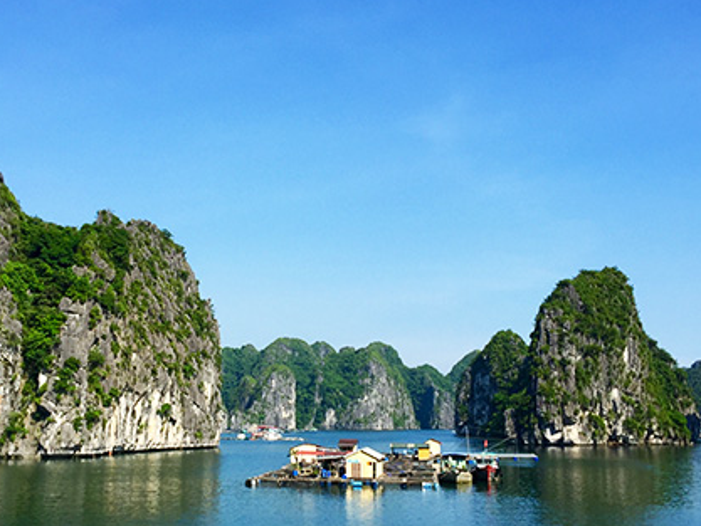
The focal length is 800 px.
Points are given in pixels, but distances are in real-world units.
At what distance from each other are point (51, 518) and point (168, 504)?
12.1 metres

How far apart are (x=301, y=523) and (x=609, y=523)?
23.0 m

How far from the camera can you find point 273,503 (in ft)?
233

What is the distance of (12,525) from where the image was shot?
5238cm

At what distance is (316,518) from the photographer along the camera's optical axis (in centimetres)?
6242

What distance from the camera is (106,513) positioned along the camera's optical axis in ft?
194

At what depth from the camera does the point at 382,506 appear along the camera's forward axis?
229 feet

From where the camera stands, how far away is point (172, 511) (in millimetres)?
62029

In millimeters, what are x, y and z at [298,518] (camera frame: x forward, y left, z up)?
(62254, 4140, -20277)

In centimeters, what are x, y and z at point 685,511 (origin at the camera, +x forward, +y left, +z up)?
(6781, -2773, -2080)

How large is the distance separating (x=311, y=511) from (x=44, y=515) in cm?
2162

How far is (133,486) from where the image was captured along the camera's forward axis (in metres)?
77.4

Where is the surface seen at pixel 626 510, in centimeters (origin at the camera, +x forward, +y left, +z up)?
(6777, -2296, -2075)

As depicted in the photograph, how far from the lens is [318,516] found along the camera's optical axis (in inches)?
2493

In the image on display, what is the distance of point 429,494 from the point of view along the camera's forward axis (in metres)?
79.7

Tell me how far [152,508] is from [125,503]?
3337 mm
